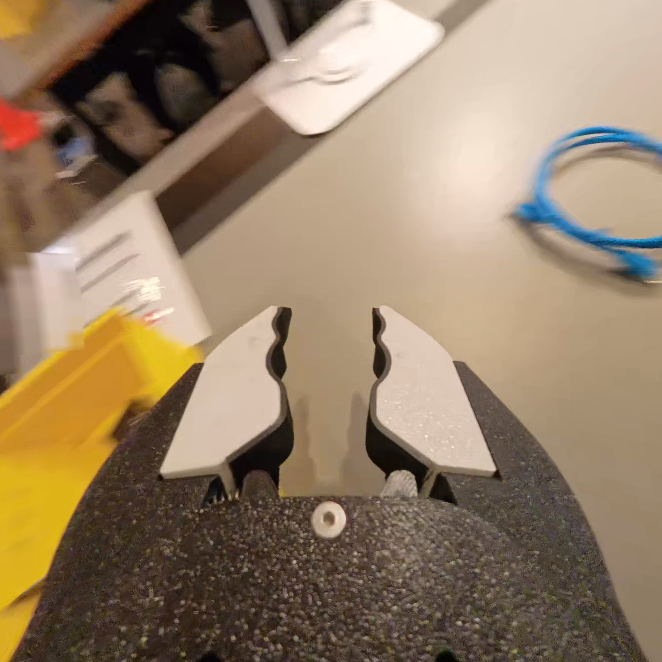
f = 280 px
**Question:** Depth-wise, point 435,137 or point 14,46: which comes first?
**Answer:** point 435,137

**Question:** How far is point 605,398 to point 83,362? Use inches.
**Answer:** 18.0 inches

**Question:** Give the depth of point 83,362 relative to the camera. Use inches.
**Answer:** 10.2 inches

